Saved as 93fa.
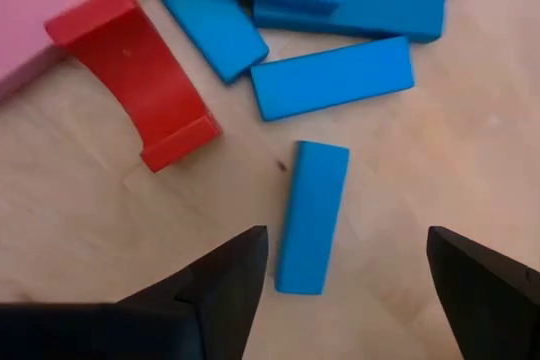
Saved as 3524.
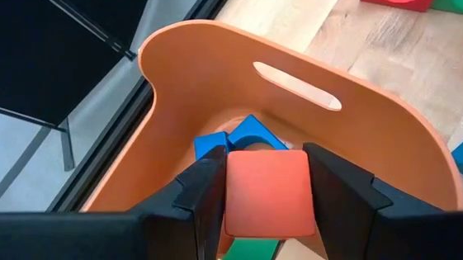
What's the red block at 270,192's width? Roughly 2.9 cm.
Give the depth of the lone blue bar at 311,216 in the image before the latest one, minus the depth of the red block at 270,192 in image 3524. 6.7 cm.
